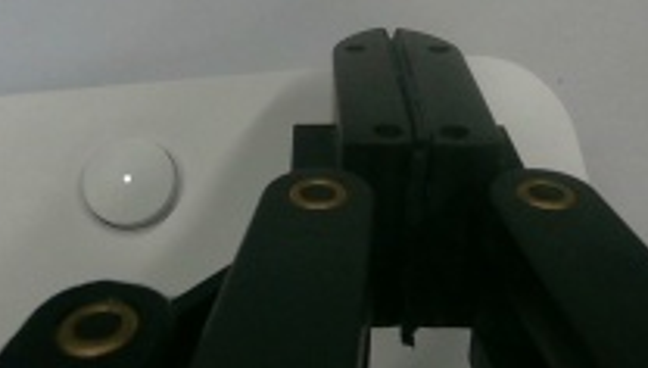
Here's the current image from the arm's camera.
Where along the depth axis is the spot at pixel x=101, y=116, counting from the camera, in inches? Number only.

4.5

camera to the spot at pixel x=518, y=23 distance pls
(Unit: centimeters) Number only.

15.2

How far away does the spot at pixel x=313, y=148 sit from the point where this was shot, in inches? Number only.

3.7

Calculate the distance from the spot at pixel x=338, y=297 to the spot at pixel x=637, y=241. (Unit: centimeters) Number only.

3.2

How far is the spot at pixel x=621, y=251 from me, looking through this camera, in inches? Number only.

2.7

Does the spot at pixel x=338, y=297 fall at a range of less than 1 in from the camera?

no

